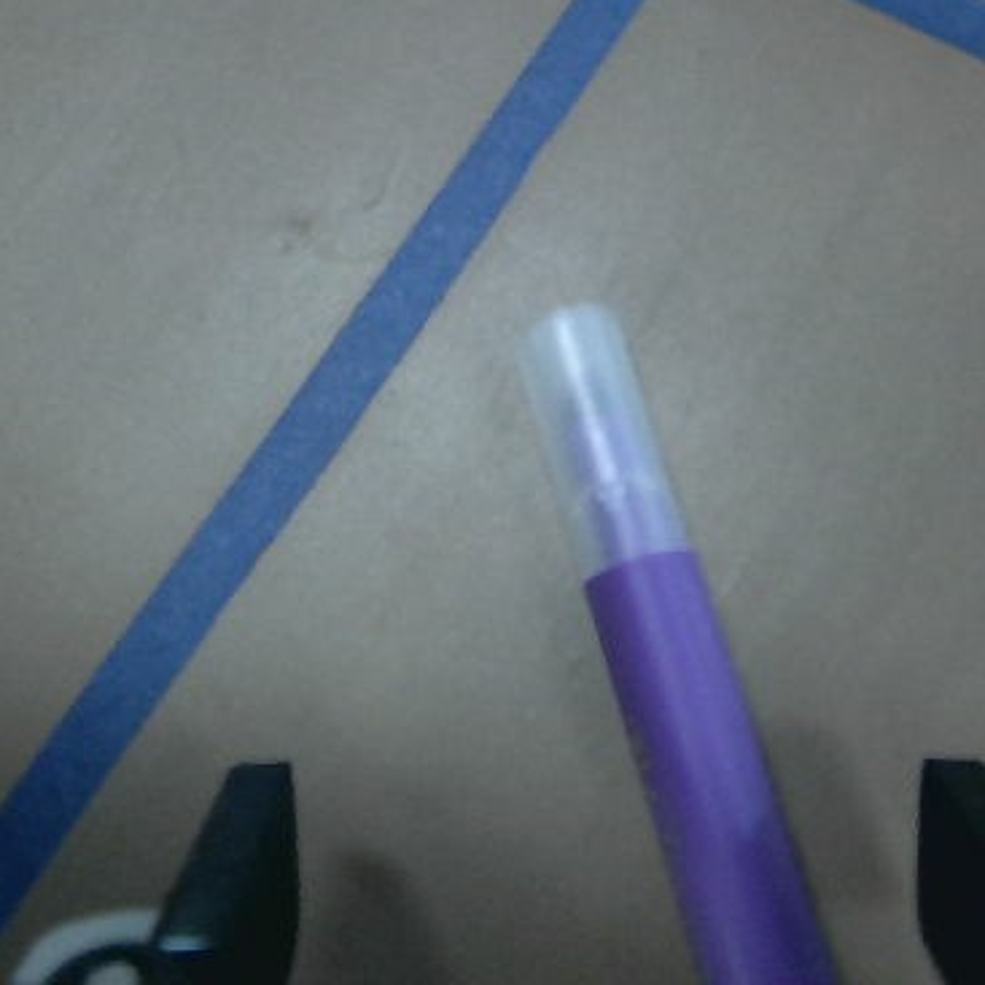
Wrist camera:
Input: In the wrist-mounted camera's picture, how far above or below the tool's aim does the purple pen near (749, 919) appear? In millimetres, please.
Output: 10 down
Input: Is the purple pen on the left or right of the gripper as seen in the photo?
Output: right
